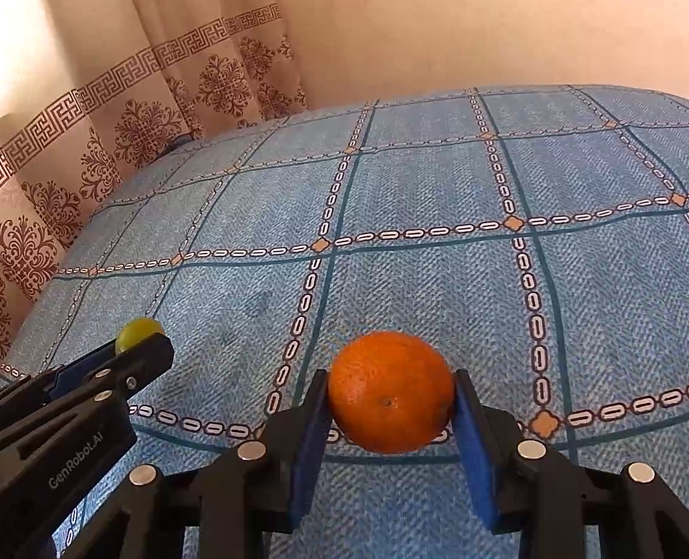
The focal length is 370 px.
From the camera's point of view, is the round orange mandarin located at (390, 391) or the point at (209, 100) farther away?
the point at (209, 100)
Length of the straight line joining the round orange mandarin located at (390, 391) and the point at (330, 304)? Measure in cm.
11.5cm
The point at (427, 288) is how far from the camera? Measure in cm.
20.0cm
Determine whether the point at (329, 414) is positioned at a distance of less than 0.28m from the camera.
yes
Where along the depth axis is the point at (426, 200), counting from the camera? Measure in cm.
25.0cm
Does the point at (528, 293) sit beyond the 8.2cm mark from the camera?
yes
